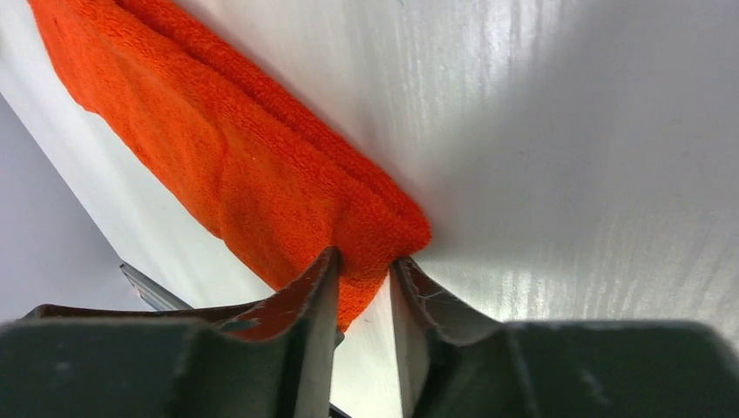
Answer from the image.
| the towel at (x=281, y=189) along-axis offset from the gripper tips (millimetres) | 24 |
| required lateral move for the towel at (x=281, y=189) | left |
